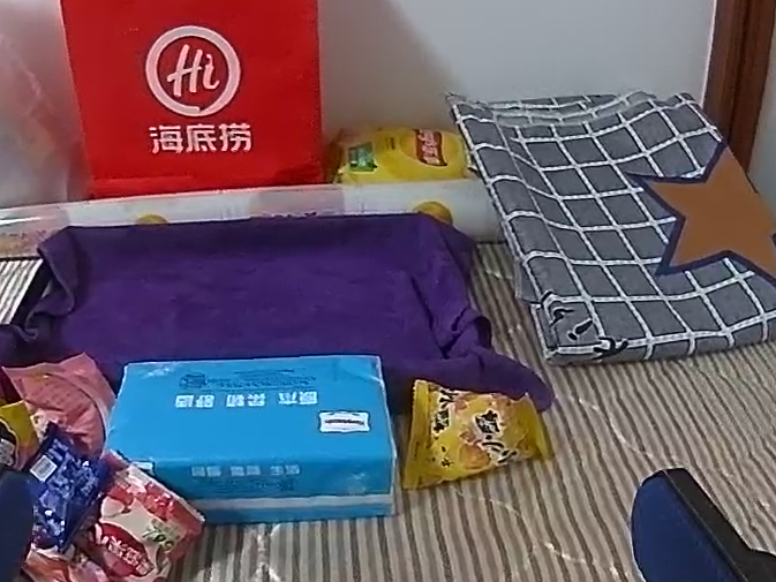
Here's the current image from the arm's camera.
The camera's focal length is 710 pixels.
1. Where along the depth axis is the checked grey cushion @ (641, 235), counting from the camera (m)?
approx. 0.57 m
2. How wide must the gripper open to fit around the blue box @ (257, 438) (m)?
approx. 0.09 m
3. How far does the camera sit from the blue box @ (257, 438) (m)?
approx. 0.36 m
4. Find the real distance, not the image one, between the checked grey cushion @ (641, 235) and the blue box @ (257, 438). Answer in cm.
approx. 39 cm
